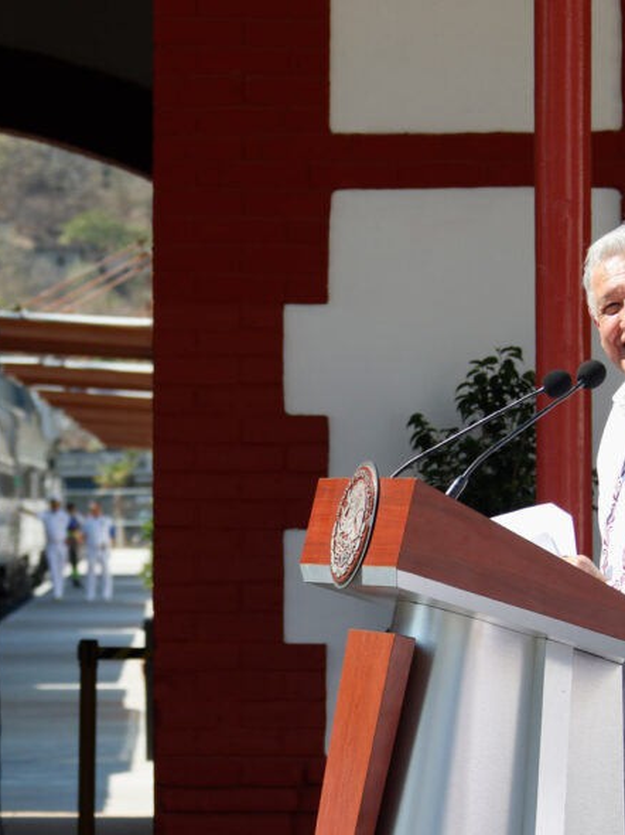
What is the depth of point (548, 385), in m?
7.055
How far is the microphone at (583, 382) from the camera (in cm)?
702.0
